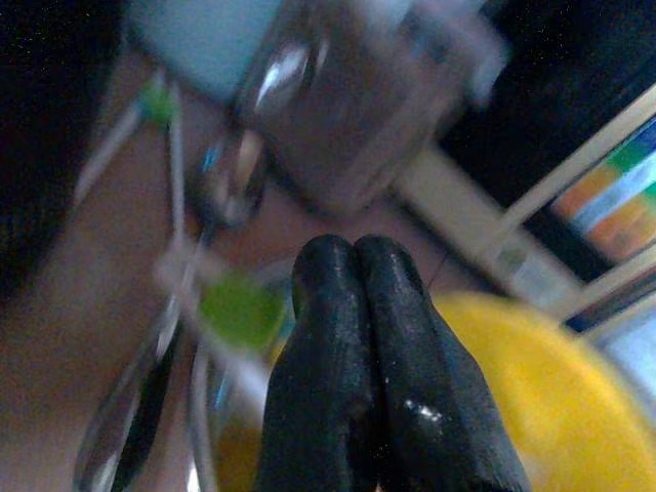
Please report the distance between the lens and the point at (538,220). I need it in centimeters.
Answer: Roughly 31.8 cm.
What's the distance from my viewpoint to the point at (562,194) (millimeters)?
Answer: That's 304 mm.
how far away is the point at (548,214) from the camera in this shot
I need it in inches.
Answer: The depth is 12.3 in.
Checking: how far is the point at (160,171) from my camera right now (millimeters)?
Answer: Looks like 223 mm.
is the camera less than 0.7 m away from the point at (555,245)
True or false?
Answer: True
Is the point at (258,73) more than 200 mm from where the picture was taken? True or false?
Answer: True
